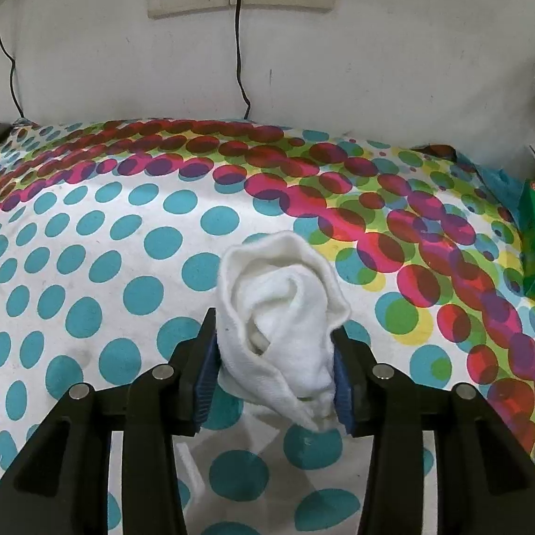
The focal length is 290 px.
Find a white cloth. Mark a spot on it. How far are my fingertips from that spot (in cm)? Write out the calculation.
Where the fingertips would meet: at (273, 323), depth ~ 12.9 cm
White cloth: at (282, 315), depth ~ 9.0 cm
Ahead = object depth - fingertip depth = 9.0 - 12.9 = -3.9 cm
Right of the fingertips ~ 0.2 cm
Down from the fingertips ~ -1.4 cm
Straight-line distance = sqrt(ahead**2 + right**2 + down**2) = sqrt((-3.9)**2 + 0.2**2 + (-1.4)**2) = 4.1 cm
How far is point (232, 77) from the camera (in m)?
0.238
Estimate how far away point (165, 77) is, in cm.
24.7
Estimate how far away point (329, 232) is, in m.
0.172
